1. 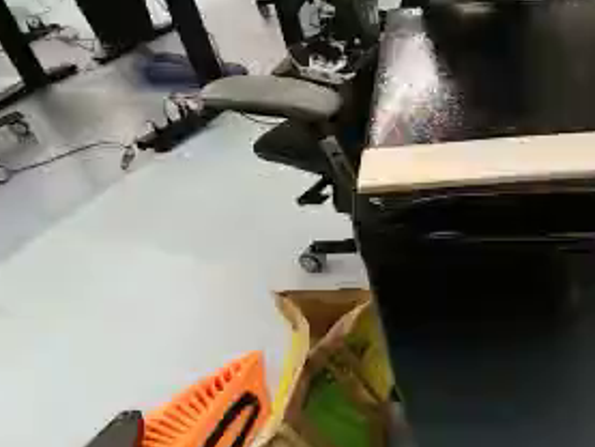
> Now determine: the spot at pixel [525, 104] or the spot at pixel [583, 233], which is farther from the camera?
The spot at pixel [525, 104].
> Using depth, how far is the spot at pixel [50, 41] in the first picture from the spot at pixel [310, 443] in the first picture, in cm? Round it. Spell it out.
Three hundred fifty-six centimetres.
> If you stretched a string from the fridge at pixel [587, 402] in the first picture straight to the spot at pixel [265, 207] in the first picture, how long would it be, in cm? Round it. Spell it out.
One hundred forty-six centimetres.
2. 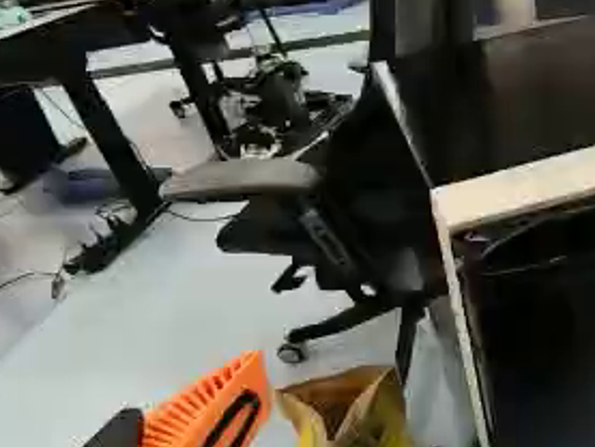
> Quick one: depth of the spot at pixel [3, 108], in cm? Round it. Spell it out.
Three hundred twenty-five centimetres.
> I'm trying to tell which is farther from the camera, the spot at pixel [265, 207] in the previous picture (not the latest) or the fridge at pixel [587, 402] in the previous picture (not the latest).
The spot at pixel [265, 207] in the previous picture (not the latest).
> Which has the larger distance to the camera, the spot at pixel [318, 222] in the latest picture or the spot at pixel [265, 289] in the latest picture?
The spot at pixel [265, 289] in the latest picture.
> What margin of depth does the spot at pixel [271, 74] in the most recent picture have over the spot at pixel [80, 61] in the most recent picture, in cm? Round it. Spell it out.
Forty-nine centimetres.
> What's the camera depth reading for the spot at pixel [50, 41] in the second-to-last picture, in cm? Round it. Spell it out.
Three hundred seventy-eight centimetres.
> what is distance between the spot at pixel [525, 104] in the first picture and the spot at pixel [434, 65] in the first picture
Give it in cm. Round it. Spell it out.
Eleven centimetres.
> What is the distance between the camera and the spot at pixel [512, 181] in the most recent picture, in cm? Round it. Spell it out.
Thirty-one centimetres.
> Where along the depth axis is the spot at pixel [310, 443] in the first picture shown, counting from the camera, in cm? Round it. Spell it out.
Eighty-six centimetres.
